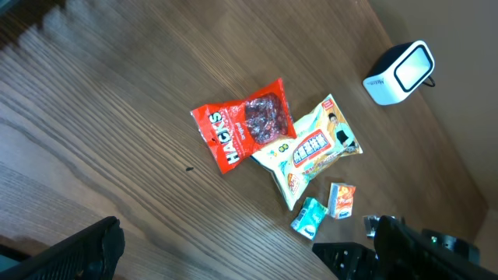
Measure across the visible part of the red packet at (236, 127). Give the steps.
Real span ~ 15.5 cm
Edge pixels: (207, 142), (287, 102)
Apparent span = sqrt((287 - 207)**2 + (142 - 102)**2) = 89 px
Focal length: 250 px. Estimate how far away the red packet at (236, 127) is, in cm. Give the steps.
Distance = focal length * real span / apparent span = 250 * 15.5 / 89 = 43.5 cm
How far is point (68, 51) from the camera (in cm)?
32.7
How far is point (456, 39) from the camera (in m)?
0.527
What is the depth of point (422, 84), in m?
0.656
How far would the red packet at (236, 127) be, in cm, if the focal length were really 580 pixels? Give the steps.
Distance = focal length * real span / apparent span = 580 * 15.5 / 89 = 101.0 cm
